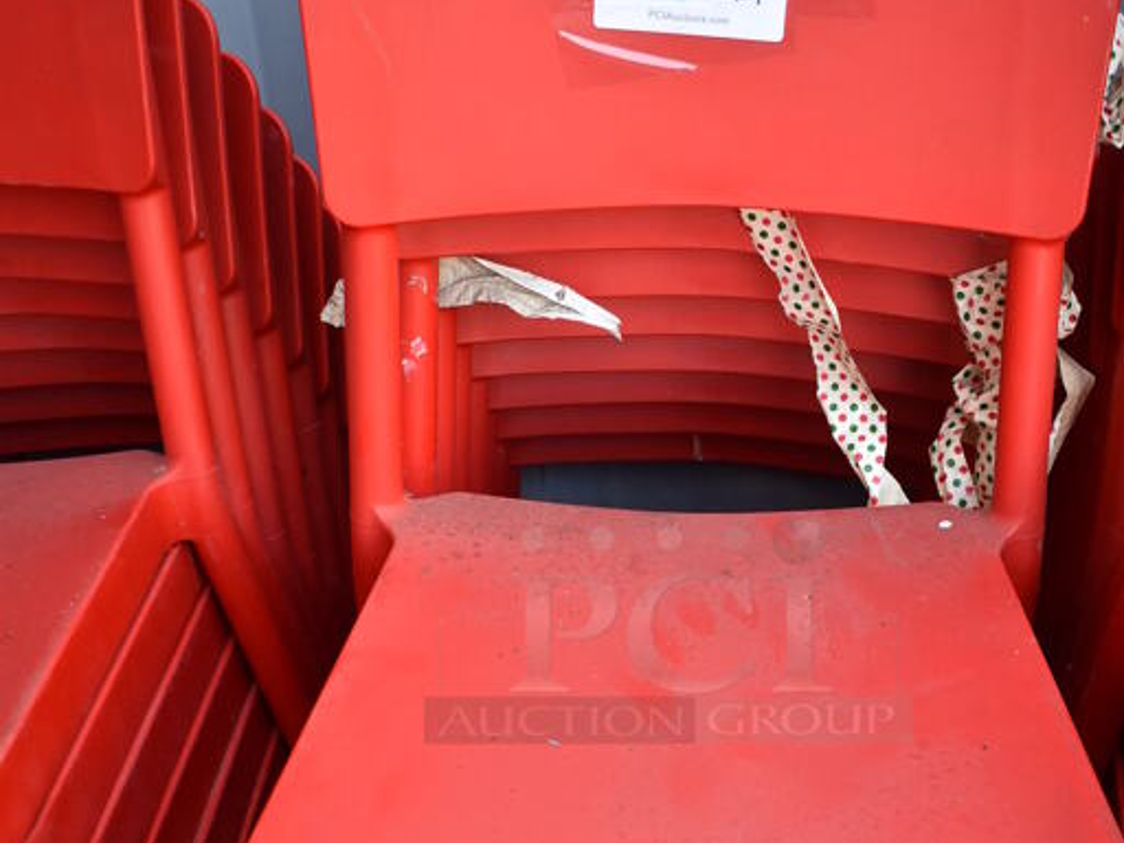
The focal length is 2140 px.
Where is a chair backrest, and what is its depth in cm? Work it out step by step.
Pixel: (694, 119)
Edges: (312, 73), (1103, 66)
Apparent size = sqrt((1103 - 312)**2 + (73 - 66)**2) = 791 px
Physical size ~ 40.5 cm
Depth = focal length * physical size / apparent size = 2140 * 40.5 / 791 = 109.6 cm
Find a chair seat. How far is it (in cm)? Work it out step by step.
Pixel: (692, 826)
Edges: (271, 813), (1120, 839)
Apparent size = sqrt((1120 - 271)**2 + (839 - 813)**2) = 849 px
Physical size ~ 38.4 cm
Depth = focal length * physical size / apparent size = 2140 * 38.4 / 849 = 96.8 cm
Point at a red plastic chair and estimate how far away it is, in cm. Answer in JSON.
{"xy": [909, 609], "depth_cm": 109.9}
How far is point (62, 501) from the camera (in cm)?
112.7
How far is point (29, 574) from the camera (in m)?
1.067
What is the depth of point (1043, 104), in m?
1.086
